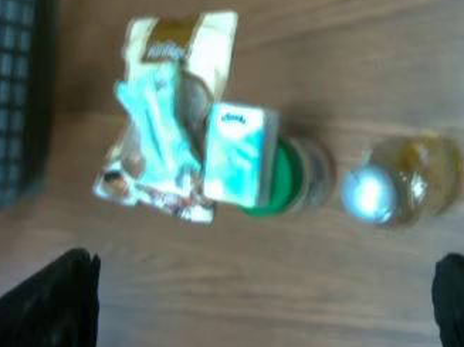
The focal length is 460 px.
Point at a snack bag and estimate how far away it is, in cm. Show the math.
Position in the image: (176, 53)
Opposite edges: (152, 206), (176, 19)
Span in pixels = √((176 − 152)² + (206 − 19)²) = 189 px
Real span ≈ 21.5 cm
Distance from the camera = focal length × real span / span in pixels = 460 × 21.5 / 189 = 52.3 cm
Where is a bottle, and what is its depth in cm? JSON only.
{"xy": [400, 187], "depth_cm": 25.0}
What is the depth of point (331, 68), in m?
0.440
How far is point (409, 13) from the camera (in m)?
0.405
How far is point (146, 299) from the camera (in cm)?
54.2
